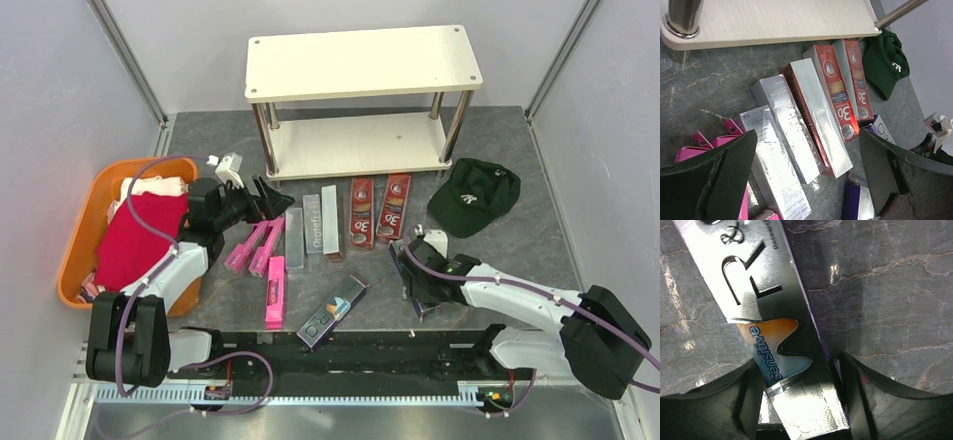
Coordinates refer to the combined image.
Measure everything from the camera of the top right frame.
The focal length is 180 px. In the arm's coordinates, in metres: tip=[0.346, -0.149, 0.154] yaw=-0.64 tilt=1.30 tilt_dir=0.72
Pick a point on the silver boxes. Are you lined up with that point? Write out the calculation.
Silver boxes: at (783, 119)
Going straight down, the gripper lands at: (748, 151)
Offset right in the picture ≈ 0.035 m
Offset up in the picture ≈ 0.046 m
Picture right, in the arm's axes = (cos(yaw), sin(yaw)) = (cos(-0.64), sin(-0.64)) = (0.802, -0.597)
Picture up, in the arm's axes = (-sin(yaw), cos(yaw)) = (0.597, 0.802)
Move = offset right · picture right + offset up · picture up = 0.035 · (0.802, -0.597) + 0.046 · (0.597, 0.802) = (0.056, 0.016) m
Goal = tip + move = (0.346, -0.149) + (0.056, 0.016) = (0.402, -0.133) m
Length of the move = √(0.056² + 0.016²) = 0.058 m
Lined up (within 0.02 m)? 0.058 ≥ 0.02, so no
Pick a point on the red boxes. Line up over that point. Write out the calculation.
Red boxes: at (836, 91)
Going straight down, the gripper lands at: (748, 151)
Offset right in the picture ≈ 0.149 m
Offset up in the picture ≈ 0.123 m
Picture right, in the arm's axes = (cos(yaw), sin(yaw)) = (cos(-0.64), sin(-0.64)) = (0.802, -0.597)
Picture up, in the arm's axes = (-sin(yaw), cos(yaw)) = (0.597, 0.802)
Move = offset right · picture right + offset up · picture up = 0.149 · (0.802, -0.597) + 0.123 · (0.597, 0.802) = (0.193, 0.010) m
Goal = tip + move = (0.346, -0.149) + (0.193, 0.010) = (0.539, -0.139) m
Length of the move = √(0.193² + 0.010²) = 0.193 m
Already lined up (within 0.02 m)? 0.193 ≥ 0.02, so no
